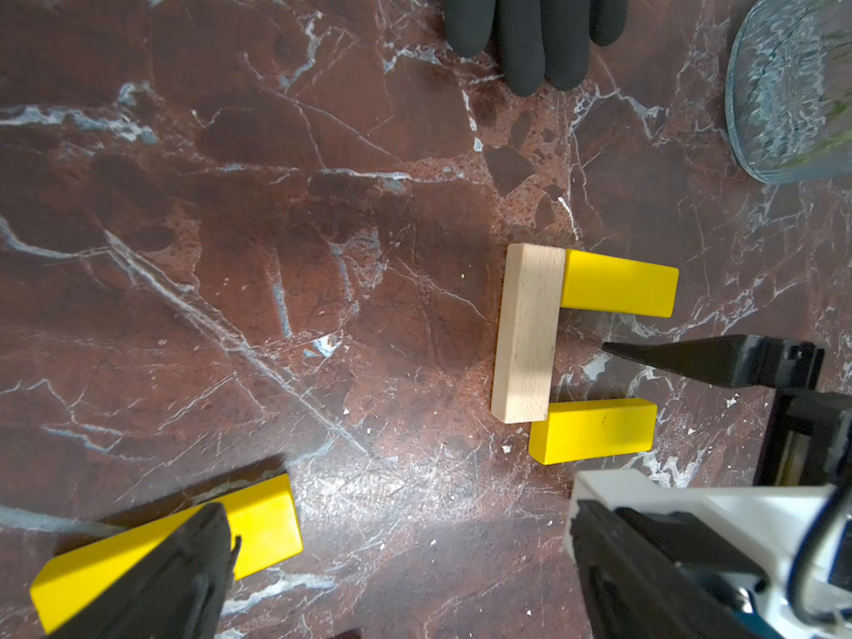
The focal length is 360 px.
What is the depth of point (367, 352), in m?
0.17
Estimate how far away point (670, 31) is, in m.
0.22
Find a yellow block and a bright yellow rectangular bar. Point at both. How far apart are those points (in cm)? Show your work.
Yellow block: pixel (606, 427), depth: about 22.0 cm
Bright yellow rectangular bar: pixel (613, 285), depth: about 20.7 cm
Offset across the image: about 8.1 cm
Depth offset = 22.0 - 20.7 = 1.3 cm
Distance = sqrt(offset across the image^2 + depth offset^2) = sqrt(8.1^2 + 1.3^2) = 8.2 cm
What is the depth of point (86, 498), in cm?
14.1
